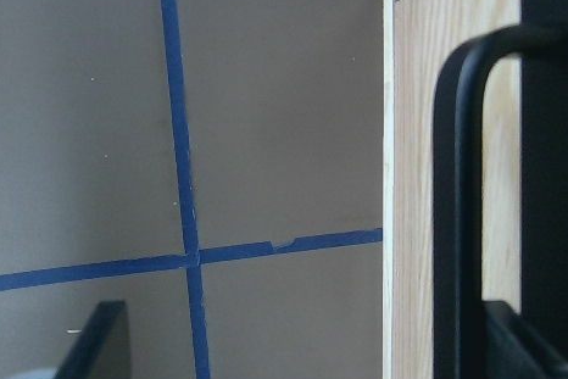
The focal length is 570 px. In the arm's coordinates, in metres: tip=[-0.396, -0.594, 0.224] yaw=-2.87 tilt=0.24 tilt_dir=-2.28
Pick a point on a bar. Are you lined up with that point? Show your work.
Bar: pixel (455, 255)
Going straight down, the gripper lands at: (216, 213)
Gap right in the picture ≈ 0.032 m
Gap up in the picture ≈ 0.022 m, after correcting for the viewing angle (in raw pixels, the point is below the landing spot)
Picture right, in the arm's axes = (cos(yaw), sin(yaw)) = (cos(-2.87), sin(-2.87)) = (-0.963, -0.268)
Picture up, in the arm's axes = (-sin(yaw), cos(yaw)) = (0.268, -0.963)
Move = gap right × picture right + gap up × picture up = 0.032 × (-0.963, -0.268) + 0.022 × (0.268, -0.963) = (-0.025, -0.030) m
Target = tip + move = (-0.396, -0.594) + (-0.025, -0.030) = (-0.421, -0.624) m
Distance to move = √((-0.025)² + (-0.030)²) = 0.039 m
Lined up (within 0.02 m)? 0.039 ≥ 0.02, so no
